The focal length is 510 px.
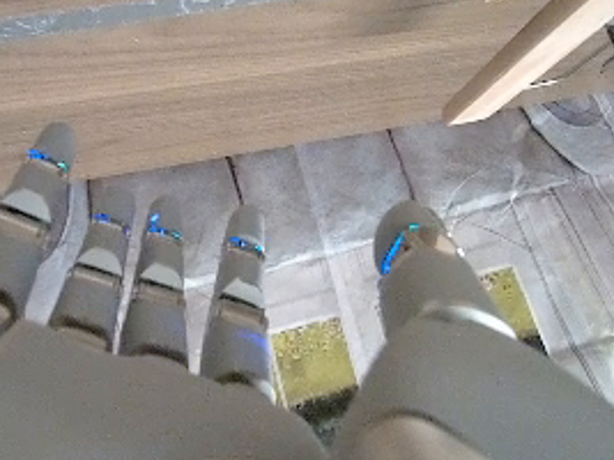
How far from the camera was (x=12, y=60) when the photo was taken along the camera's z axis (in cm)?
28.0

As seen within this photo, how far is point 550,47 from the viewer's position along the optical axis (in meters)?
0.281

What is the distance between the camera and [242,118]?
46.8 centimetres

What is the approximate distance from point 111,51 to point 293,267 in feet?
0.996

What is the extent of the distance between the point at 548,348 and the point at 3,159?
0.550m

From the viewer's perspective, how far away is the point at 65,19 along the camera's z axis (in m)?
0.264

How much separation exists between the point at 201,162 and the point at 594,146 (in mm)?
455

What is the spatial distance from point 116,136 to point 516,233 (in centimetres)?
43.1

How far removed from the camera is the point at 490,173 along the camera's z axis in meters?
0.631

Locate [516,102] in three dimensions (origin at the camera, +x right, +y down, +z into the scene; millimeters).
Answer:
(225, -133, 656)

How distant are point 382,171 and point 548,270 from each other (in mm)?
192

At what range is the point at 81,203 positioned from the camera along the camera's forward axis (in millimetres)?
508

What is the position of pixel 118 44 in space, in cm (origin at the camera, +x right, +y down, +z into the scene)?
(-11.7, -10.6, 30.0)

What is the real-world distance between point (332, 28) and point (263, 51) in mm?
48

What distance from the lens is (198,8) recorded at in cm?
29.5

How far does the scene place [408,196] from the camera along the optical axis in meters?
0.600

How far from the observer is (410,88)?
0.517 m

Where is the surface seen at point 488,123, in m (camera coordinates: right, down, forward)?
(0.197, -0.113, 0.657)
